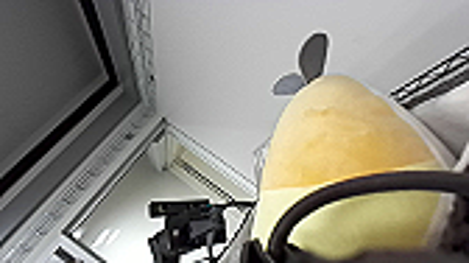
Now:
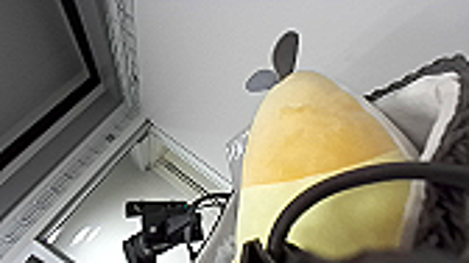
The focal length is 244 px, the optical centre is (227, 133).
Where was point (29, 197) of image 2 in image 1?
[55, 193]
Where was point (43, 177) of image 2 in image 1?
[68, 174]
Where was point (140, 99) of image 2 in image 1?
[157, 98]
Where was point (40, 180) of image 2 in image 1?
[65, 177]
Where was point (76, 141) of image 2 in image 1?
[98, 140]
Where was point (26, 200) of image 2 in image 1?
[53, 195]
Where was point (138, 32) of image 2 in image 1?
[154, 32]
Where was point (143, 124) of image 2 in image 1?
[160, 123]
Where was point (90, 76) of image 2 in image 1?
[109, 79]
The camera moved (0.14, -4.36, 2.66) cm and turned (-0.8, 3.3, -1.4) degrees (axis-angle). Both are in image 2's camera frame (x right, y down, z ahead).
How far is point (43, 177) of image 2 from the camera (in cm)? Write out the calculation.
In image 1: (68, 174)
Lens distortion: small
With the camera's turn undone = (68, 174) rotated by (0.8, -3.3, 1.4) degrees = (47, 168)
Parallax in y = 168 − 177 = -9 px, too small to triangulate
Estimated depth ≈ 131.9 cm
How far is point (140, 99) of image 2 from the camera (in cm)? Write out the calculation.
In image 1: (157, 98)
Lens distortion: small
With the camera's turn undone = (157, 98) rotated by (0.8, -3.3, 1.4) degrees = (142, 92)
Parallax in y = 92 − 99 = -7 px, too small to triangulate
Estimated depth ≈ 143.0 cm
